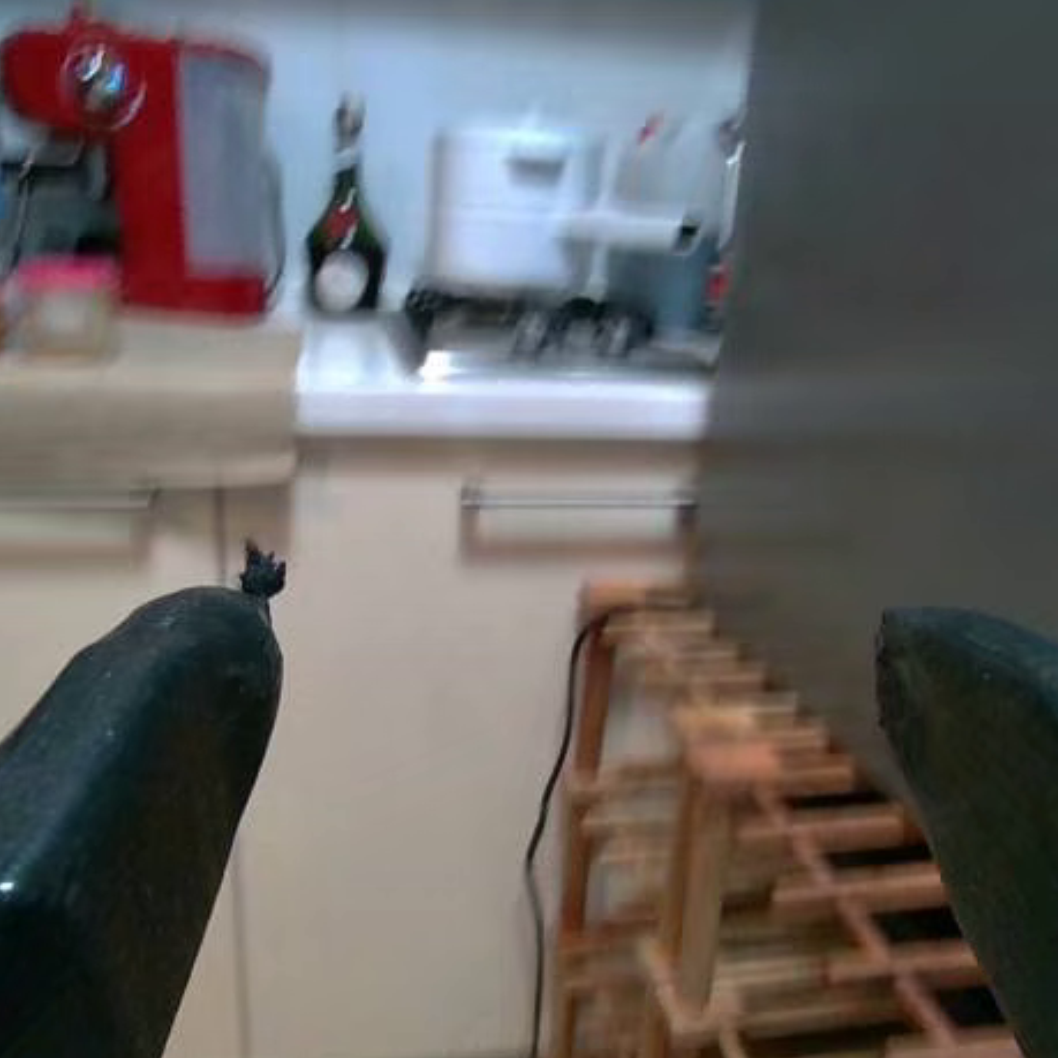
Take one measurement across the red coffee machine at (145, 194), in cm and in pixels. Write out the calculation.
Real size ≈ 25.2 cm
Edge pixels: (130, 32), (157, 307)
Apparent size = √((157 − 130)² + (307 − 32)²) = 276 px
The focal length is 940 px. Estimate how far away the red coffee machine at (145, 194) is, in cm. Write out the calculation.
Distance = focal length × real size / apparent size = 940 × 25.2 / 276 = 85.8 cm
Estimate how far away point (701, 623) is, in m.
0.724
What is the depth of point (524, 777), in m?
0.841
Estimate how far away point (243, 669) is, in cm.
8.8
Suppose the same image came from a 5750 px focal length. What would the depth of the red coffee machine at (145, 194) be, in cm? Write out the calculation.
Distance = focal length × real size / apparent size = 5750 × 25.2 / 276 = 525.0 cm
